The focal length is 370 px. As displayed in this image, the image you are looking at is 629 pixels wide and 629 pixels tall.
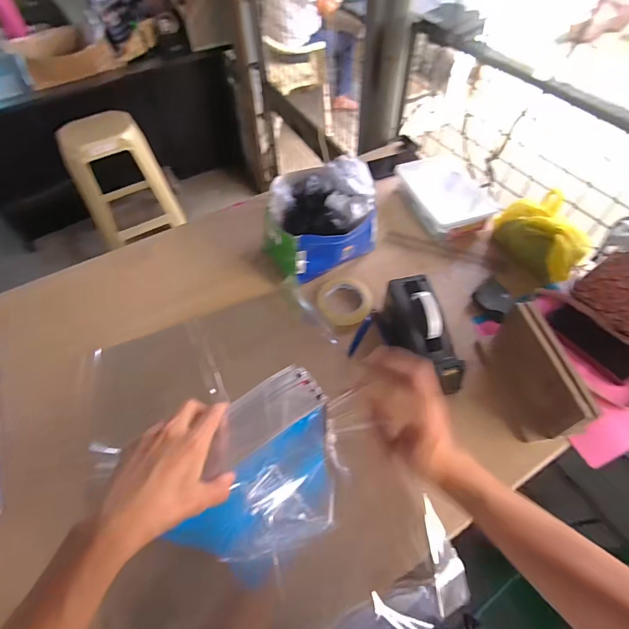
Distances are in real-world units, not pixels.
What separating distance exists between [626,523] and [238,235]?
4.152 feet

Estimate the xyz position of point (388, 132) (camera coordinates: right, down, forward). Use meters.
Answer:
(0.228, -0.569, 1.148)

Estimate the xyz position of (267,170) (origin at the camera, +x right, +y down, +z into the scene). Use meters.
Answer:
(-0.314, -0.942, 2.391)

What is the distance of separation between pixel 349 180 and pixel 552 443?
58.6 cm

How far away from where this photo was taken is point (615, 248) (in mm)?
703

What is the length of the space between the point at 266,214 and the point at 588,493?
119.0 centimetres

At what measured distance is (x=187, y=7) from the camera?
1.86 meters

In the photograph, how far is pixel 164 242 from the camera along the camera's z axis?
35.45 inches

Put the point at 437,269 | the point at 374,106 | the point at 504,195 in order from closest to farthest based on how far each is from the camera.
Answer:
the point at 437,269 < the point at 504,195 < the point at 374,106

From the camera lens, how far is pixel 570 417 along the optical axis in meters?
0.55

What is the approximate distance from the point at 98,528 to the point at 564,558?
15.07 inches

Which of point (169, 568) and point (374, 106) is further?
point (374, 106)

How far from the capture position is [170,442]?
0.31m

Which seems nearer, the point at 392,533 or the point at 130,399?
the point at 392,533

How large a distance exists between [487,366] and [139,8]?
96.07 inches

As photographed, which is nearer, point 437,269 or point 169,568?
point 169,568

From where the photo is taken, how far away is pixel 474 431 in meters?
0.72

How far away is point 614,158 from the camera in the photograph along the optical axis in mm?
707

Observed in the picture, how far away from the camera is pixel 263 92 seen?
200.1cm

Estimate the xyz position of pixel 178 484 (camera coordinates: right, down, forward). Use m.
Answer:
(-0.108, 0.134, 0.299)

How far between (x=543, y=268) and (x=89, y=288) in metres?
1.03

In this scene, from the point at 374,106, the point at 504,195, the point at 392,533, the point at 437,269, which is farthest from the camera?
the point at 374,106

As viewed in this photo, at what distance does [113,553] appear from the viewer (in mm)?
259
